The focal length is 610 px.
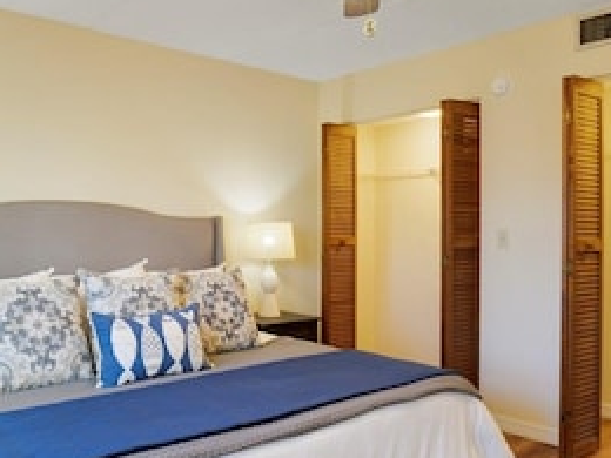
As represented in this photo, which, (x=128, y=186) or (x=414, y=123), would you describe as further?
(x=414, y=123)

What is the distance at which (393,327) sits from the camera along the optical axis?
5377mm

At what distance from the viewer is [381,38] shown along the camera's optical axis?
3922mm

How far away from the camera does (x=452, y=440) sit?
238cm

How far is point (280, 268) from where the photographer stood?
4642 millimetres

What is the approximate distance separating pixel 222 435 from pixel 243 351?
1.30m

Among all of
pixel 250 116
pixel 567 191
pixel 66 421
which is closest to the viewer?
pixel 66 421

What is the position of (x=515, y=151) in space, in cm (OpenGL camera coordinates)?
(129, 47, -376)

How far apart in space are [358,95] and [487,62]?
111 cm

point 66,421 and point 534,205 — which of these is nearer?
point 66,421

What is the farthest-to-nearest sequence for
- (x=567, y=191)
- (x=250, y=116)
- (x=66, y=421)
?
(x=250, y=116)
(x=567, y=191)
(x=66, y=421)

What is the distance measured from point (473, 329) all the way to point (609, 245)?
1152 mm

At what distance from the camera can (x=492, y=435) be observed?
100 inches

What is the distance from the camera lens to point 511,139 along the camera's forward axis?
379 centimetres

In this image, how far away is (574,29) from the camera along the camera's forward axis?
3.48 m

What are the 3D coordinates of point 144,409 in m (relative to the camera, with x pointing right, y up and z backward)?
(-0.54, -0.61, -2.00)

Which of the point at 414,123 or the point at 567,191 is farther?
the point at 414,123

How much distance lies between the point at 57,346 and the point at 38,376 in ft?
0.47

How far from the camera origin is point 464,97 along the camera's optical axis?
4.03 m

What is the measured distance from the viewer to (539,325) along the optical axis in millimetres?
3638

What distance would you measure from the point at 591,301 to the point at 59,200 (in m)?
3.11

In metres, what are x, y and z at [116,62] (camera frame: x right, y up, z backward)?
(-1.16, 1.02, -3.75)

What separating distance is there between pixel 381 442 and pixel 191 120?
2.69 metres
